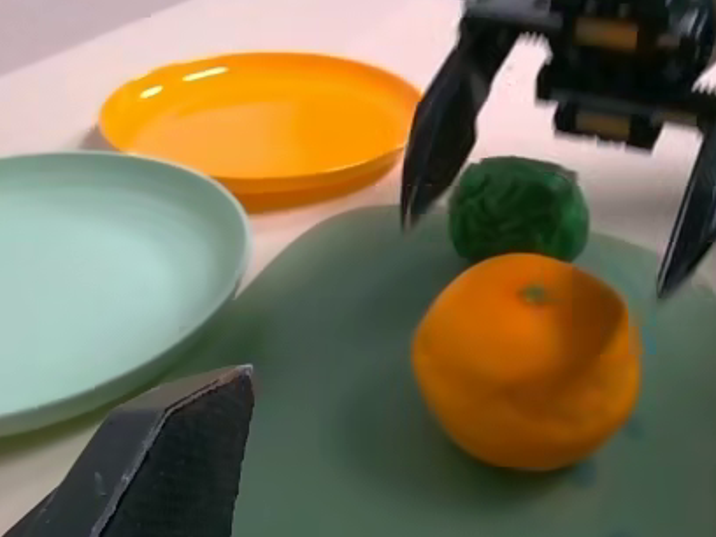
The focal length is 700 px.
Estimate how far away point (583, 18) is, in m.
0.216
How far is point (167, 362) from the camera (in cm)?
26.1
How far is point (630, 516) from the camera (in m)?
0.226
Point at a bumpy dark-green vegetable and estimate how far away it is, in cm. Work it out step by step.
Location: (516, 209)
Endpoints: (447, 210), (586, 207)
Size in pixels = sqrt((586 - 447)**2 + (210 - 207)**2) = 139 px
Real size ~ 6.1 cm
Depth = focal length * real size / size in pixels = 700 * 6.1 / 139 = 30.7 cm
